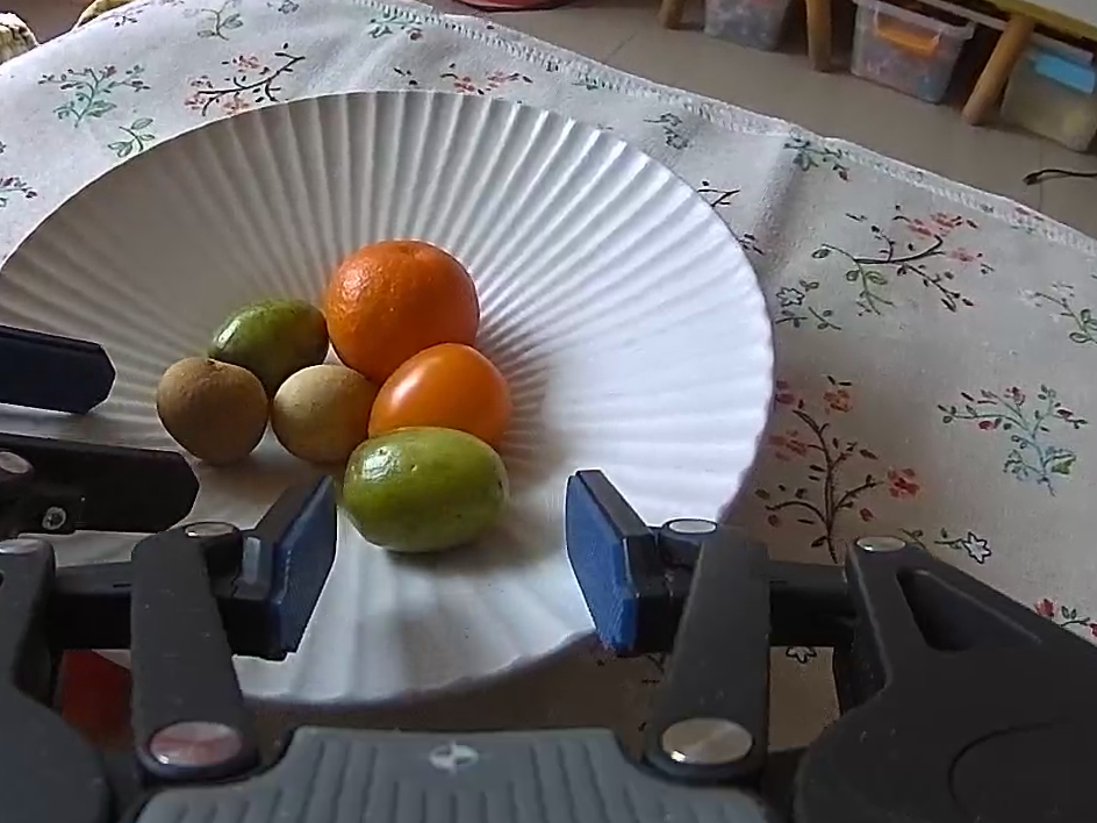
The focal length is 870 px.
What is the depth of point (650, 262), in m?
0.235
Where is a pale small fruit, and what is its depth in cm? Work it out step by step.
Location: (324, 413)
Edge pixels: (299, 458), (344, 369)
Size in pixels = √((344 - 299)² + (458 - 369)²) = 100 px
Actual size ≈ 2.5 cm
Depth = focal length × actual size / size in pixels = 870 × 2.5 / 100 = 21.8 cm
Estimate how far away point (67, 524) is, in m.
0.151
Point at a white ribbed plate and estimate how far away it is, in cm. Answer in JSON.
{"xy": [609, 221], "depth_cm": 25.0}
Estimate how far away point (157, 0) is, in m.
0.433
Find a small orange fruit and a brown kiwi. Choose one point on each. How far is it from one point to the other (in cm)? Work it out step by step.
Small orange fruit: at (441, 392), depth ≈ 19.7 cm
Brown kiwi: at (210, 409), depth ≈ 19.9 cm
Difference across the image ≈ 5.5 cm
Depth difference = 19.9 - 19.7 = 0.2 cm
Distance = √(difference across the image² + depth difference²) = √(5.5² + 0.2²) = 5.5 cm
